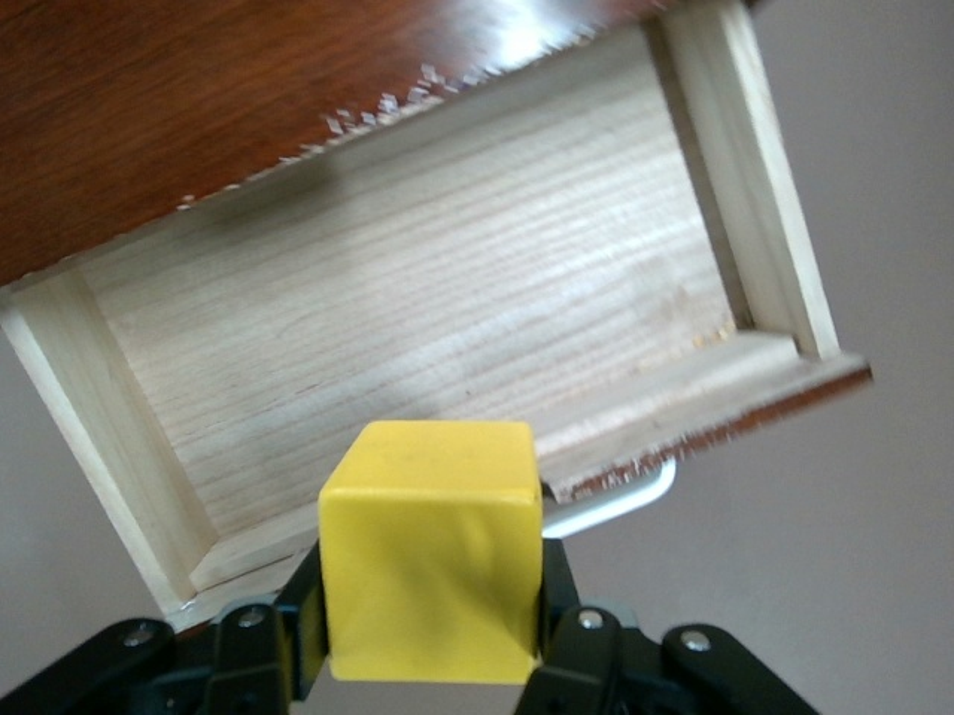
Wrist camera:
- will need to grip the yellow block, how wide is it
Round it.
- 2in.
